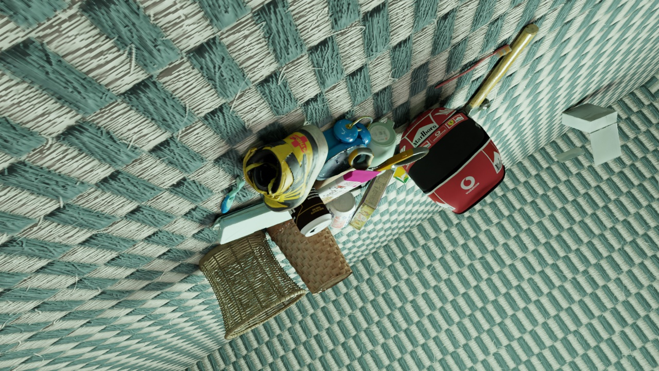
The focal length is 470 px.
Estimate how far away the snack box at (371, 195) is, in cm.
132.4
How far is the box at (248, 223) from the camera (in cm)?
102.4
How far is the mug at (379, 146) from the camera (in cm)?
100.5
